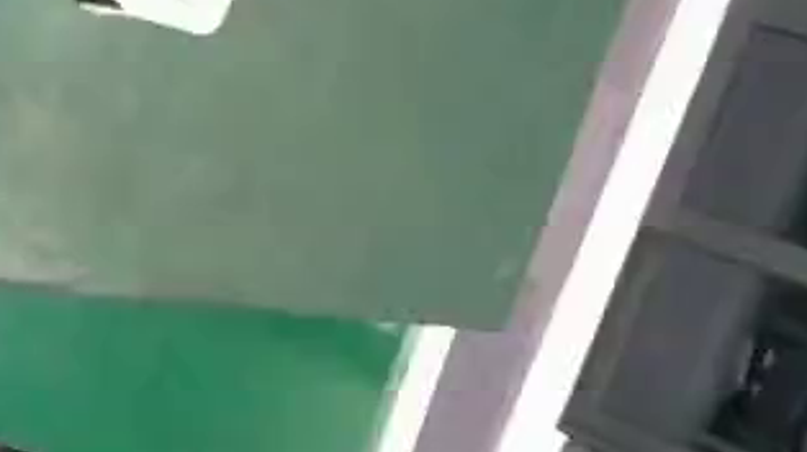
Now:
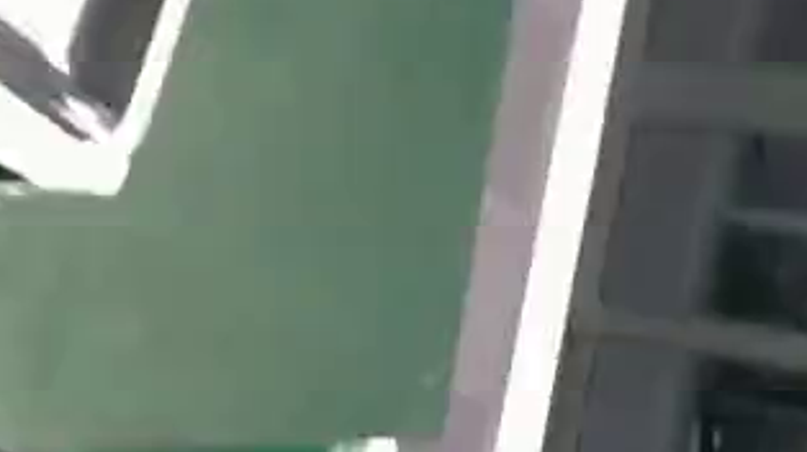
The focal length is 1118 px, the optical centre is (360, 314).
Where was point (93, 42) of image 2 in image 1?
out of view
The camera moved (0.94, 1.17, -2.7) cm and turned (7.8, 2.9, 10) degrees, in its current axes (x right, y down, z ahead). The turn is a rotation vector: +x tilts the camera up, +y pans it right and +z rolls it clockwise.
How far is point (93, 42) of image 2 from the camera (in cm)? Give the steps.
Same point in image 1: out of view, so can't triangulate
Estimated depth ≈ 27.6 cm
